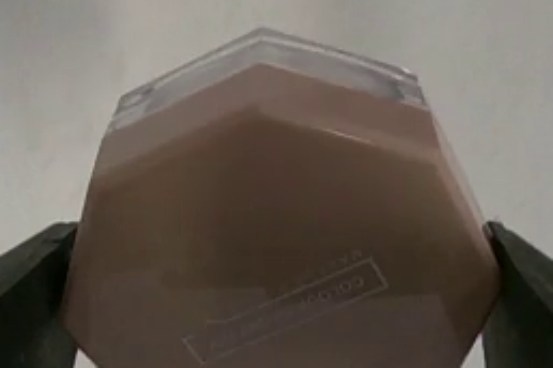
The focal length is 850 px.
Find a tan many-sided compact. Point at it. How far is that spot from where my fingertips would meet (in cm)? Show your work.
Where the fingertips would meet: pixel (283, 244), depth ≈ 14.9 cm
Tan many-sided compact: pixel (282, 289), depth ≈ 12.7 cm
Forward = object depth - fingertip depth = 12.7 - 14.9 = -2.2 cm
Right of the fingertips ≈ 0.1 cm
Down from the fingertips ≈ 0.4 cm
Total distance = sqrt(forward^2 + right^2 + down^2) = sqrt((-2.2)^2 + 0.1^2 + 0.4^2) = 2.2 cm
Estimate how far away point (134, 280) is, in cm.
12.5
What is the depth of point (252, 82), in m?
0.12
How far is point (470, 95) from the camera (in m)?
0.36
